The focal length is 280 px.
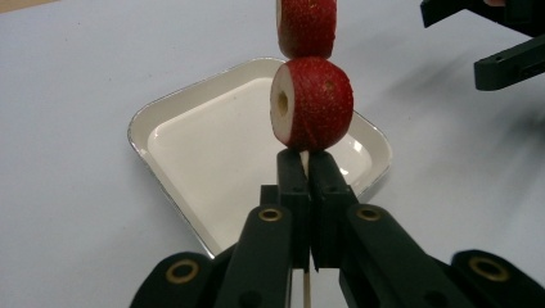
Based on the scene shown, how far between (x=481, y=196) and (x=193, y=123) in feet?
0.745

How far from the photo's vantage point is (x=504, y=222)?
0.644 feet

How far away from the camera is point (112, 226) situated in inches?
6.69

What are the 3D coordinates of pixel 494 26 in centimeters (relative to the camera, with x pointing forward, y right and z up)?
(37.3, 29.8, 17.3)

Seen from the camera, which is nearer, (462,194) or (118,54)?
(462,194)

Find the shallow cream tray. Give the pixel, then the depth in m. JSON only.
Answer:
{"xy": [193, 186], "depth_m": 0.189}

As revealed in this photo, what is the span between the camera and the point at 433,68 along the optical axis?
0.993ft

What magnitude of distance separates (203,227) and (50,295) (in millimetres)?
84

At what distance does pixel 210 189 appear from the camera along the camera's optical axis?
0.189 metres

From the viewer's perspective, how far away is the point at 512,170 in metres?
0.226

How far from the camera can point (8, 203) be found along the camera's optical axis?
0.173 m

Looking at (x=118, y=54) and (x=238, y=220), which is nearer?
(x=238, y=220)

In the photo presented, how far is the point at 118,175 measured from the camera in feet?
0.627

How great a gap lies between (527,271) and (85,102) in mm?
341

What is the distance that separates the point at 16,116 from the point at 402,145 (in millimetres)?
308

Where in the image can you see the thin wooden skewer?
(306, 290)

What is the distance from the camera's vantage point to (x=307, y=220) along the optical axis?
79mm

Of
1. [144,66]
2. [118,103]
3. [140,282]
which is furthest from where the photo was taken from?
[144,66]

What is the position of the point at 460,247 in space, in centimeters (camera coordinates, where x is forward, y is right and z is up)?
(18.3, 12.4, -6.1)
